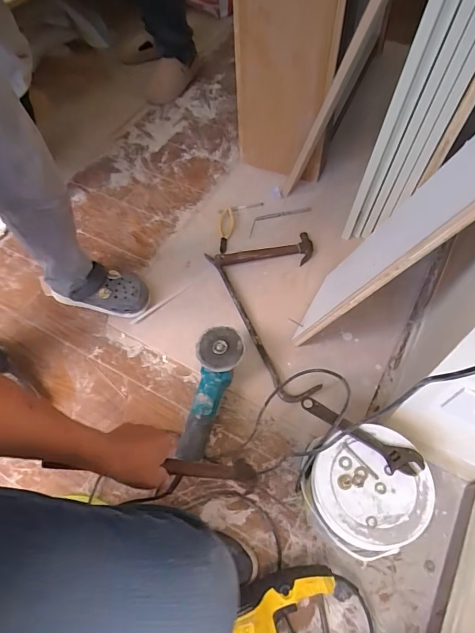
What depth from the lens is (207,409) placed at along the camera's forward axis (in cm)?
80.7

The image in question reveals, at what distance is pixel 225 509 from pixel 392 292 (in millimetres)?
646

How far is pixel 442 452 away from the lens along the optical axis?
29.53 inches

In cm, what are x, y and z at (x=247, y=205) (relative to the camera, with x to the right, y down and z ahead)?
(2.8, -30.9, 113.2)

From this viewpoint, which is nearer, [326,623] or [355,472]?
[355,472]

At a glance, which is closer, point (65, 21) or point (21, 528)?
point (21, 528)

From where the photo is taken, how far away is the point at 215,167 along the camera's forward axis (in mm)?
1242

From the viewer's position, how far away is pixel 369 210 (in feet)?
3.336

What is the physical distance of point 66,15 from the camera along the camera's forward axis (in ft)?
4.617

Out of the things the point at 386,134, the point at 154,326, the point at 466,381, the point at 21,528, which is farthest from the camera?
the point at 154,326

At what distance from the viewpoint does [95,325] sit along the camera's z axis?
3.265ft

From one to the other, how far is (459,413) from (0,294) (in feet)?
3.474

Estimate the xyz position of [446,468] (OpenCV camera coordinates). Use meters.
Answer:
(0.397, 0.289, 0.776)

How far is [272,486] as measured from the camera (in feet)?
2.602

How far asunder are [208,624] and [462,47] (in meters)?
0.872

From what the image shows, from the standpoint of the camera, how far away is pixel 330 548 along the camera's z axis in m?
0.734

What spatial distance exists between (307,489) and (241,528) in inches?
6.60

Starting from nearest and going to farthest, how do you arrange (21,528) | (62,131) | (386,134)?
1. (21,528)
2. (386,134)
3. (62,131)

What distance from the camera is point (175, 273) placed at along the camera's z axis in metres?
1.038

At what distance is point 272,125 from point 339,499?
1106 mm

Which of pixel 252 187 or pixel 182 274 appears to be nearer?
pixel 182 274

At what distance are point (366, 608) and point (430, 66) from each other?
94.8 cm

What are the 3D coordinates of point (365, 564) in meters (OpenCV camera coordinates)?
(0.225, 0.435, 0.715)
